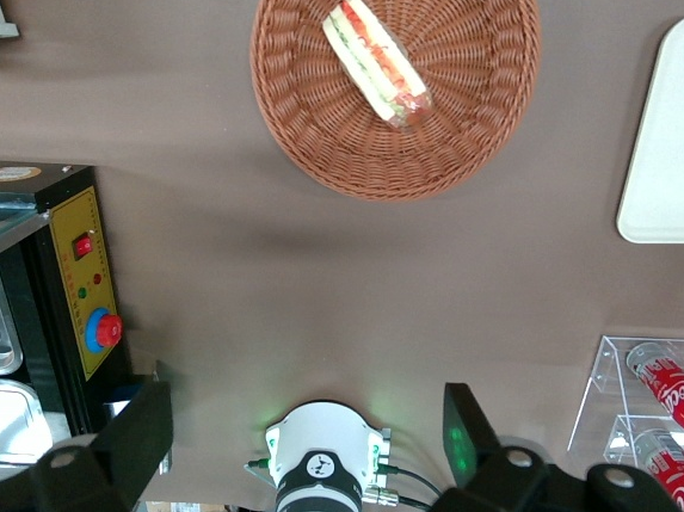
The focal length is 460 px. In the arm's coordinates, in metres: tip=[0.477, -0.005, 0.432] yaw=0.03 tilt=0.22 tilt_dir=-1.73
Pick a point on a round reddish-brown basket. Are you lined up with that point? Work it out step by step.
Round reddish-brown basket: pixel (320, 128)
Going straight down, the gripper lands at: (347, 153)
Error right in the image ≈ -0.032 m
Error up in the image ≈ 0.029 m
Image right, in the arm's axes = (cos(yaw), sin(yaw)) = (cos(0.03), sin(0.03)) = (1.000, 0.030)
Image up, in the arm's axes = (-sin(yaw), cos(yaw)) = (-0.030, 1.000)
Move = error right * image right + error up * image up = -0.032 * (1.000, 0.030) + 0.029 * (-0.030, 1.000) = (-0.033, 0.028) m
Goal = tip + move = (0.477, -0.005) + (-0.033, 0.028) = (0.444, 0.023) m
Length of the move = sqrt((-0.033)^2 + 0.028^2) = 0.043 m
Lined up (within 0.02 m)? 0.043 >= 0.02, so no
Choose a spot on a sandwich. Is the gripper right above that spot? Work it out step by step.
Sandwich: pixel (377, 59)
Going straight down, the gripper lands at: (347, 153)
Error right in the image ≈ 0.031 m
Error up in the image ≈ 0.105 m
Image right, in the arm's axes = (cos(yaw), sin(yaw)) = (cos(0.03), sin(0.03)) = (1.000, 0.030)
Image up, in the arm's axes = (-sin(yaw), cos(yaw)) = (-0.030, 1.000)
Move = error right * image right + error up * image up = 0.031 * (1.000, 0.030) + 0.105 * (-0.030, 1.000) = (0.028, 0.106) m
Goal = tip + move = (0.477, -0.005) + (0.028, 0.106) = (0.505, 0.101) m
Length of the move = sqrt(0.028^2 + 0.106^2) = 0.110 m
Lined up (within 0.02 m)? 0.110 >= 0.02, so no
